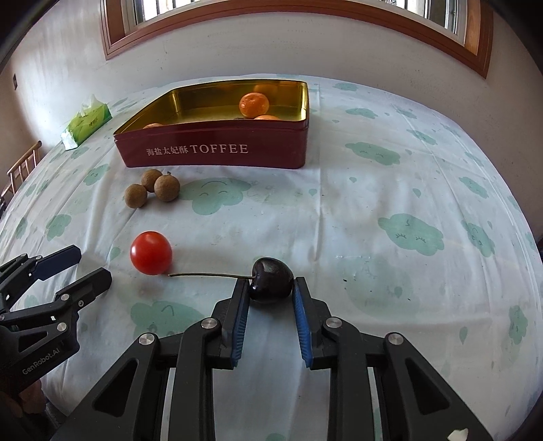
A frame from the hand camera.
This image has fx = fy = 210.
(1) Using a camera-centered coordinate system with x right, y down, z forward, where is the orange mandarin, in cm?
Solution: -2.3, -17.3, 25.2
(2) Roughly where is the dark cherry relative to the camera, in cm? Use x right, y down, z forward for the axes and give x, y, z.
Solution: 0.1, 2.6, 11.0
